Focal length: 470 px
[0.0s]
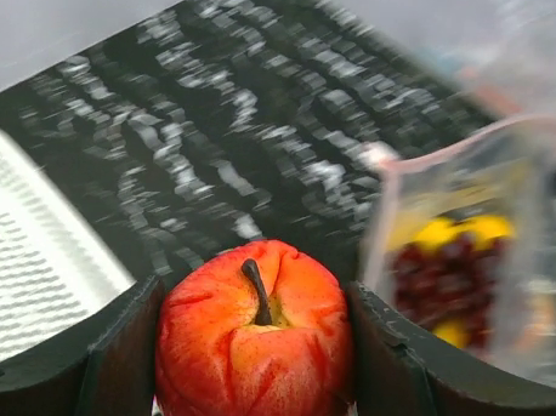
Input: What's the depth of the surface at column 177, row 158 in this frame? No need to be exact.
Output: 55cm.
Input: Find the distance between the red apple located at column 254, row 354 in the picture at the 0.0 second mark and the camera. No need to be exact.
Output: 11cm.
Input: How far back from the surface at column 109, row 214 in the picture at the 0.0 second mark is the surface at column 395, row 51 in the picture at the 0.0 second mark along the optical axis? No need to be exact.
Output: 21cm.
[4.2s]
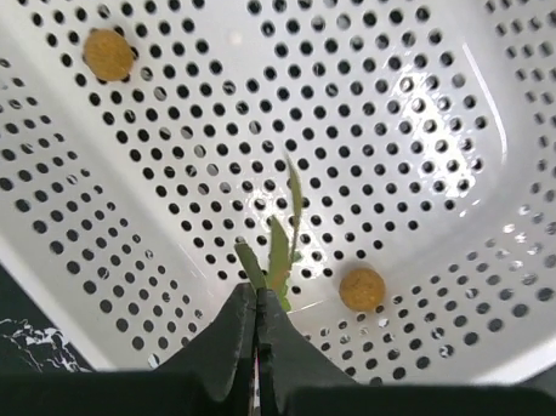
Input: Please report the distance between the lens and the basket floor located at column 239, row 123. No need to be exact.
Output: 25cm.
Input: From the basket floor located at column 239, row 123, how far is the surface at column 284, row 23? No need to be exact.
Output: 5cm.
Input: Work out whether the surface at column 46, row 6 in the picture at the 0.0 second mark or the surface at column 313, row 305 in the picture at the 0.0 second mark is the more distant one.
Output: The surface at column 46, row 6 in the picture at the 0.0 second mark.
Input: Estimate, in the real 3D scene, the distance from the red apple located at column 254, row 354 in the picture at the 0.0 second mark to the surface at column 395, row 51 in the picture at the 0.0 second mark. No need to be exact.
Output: 68cm.
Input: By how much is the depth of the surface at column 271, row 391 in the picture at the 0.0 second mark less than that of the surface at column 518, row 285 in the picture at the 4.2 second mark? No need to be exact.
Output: 10cm.
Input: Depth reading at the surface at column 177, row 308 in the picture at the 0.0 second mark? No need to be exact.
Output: 12cm.
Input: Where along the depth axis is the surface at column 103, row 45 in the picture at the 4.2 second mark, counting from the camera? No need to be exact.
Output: 23cm.
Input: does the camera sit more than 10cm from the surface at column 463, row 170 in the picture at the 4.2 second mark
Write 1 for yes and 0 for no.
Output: 1
